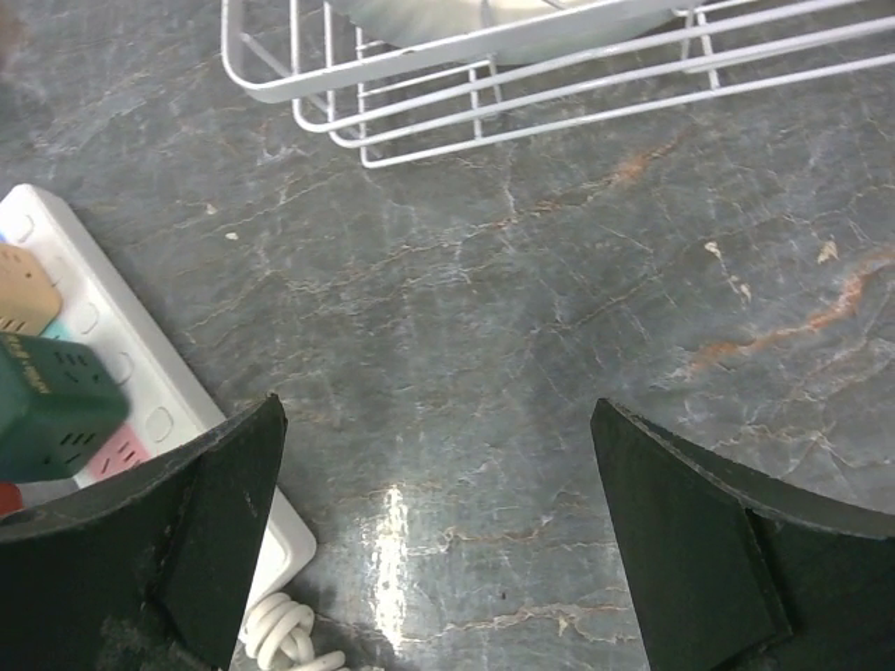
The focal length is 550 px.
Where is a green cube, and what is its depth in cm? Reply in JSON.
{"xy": [63, 406], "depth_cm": 25.2}
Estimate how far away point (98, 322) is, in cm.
30.7
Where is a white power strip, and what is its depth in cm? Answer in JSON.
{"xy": [172, 411], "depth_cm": 28.4}
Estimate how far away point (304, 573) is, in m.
0.281
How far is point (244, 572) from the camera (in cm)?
12.0
